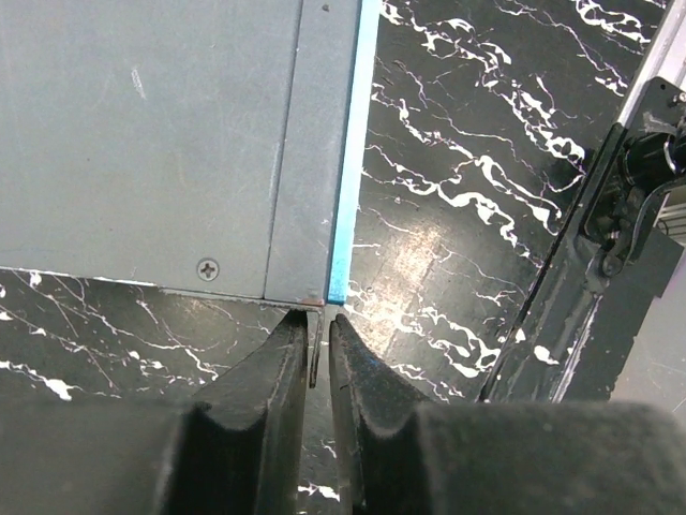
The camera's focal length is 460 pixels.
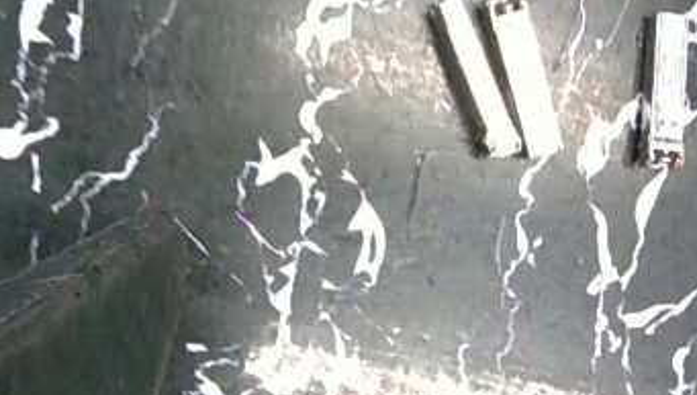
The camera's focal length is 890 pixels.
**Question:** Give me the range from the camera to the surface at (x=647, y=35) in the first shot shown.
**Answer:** 0.528 m

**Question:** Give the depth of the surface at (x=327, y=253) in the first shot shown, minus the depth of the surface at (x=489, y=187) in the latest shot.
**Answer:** -0.195 m

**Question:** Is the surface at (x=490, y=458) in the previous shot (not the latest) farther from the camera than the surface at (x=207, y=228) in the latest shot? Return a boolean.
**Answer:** false

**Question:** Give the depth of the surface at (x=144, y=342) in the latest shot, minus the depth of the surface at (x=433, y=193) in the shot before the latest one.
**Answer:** -0.330 m

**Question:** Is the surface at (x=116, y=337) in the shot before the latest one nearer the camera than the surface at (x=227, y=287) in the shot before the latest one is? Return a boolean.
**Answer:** false

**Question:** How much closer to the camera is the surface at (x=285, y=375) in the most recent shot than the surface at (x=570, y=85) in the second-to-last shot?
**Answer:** 0.203 m

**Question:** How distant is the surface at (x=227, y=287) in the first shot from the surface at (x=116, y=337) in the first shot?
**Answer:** 0.344 m

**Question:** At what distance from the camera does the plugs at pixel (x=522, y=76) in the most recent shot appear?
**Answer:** 0.299 m

